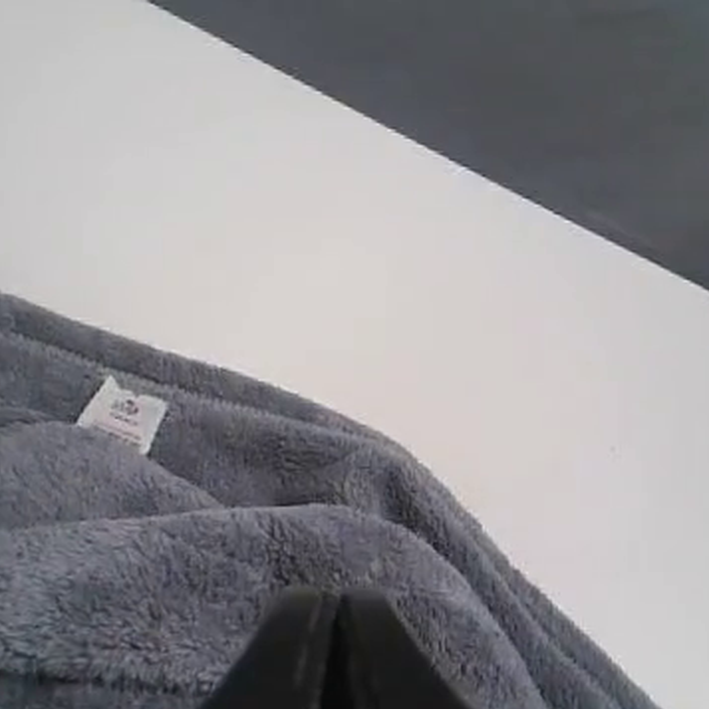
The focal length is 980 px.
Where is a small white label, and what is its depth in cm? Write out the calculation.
Pixel: (120, 416)
Endpoints: (91, 399), (158, 429)
Size in the image = sqrt((158 - 91)^2 + (429 - 399)^2) = 73 px
Physical size: about 2.8 cm
Distance = focal length * physical size / size in the image = 980 * 2.8 / 73 = 37.6 cm
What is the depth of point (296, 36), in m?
1.05
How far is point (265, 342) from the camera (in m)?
0.42
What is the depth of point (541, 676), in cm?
36.7
